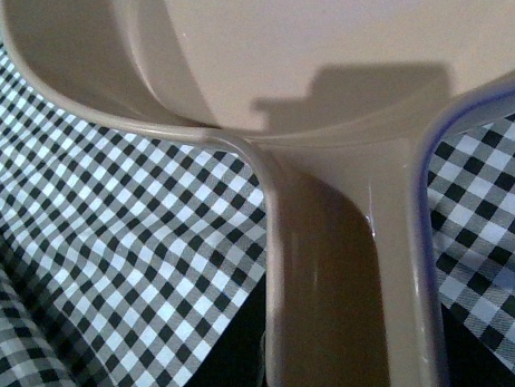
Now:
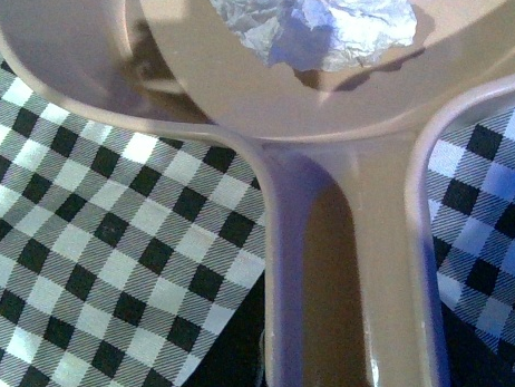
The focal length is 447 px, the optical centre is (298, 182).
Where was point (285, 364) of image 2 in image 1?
on the gripper
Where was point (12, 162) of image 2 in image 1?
hidden
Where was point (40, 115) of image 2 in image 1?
hidden
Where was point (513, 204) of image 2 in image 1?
out of view
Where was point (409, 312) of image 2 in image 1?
on the gripper
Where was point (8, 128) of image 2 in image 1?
hidden
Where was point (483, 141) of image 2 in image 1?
out of view
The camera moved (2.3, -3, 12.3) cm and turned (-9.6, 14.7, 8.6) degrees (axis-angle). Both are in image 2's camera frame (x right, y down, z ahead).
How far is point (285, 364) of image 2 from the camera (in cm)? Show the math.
Match in image 1: it moves with the camera, so can't triangulate
Estimated depth: about 7.2 cm
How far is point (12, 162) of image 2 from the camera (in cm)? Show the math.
Match in image 1: hidden, so can't triangulate
Estimated depth: about 17.7 cm
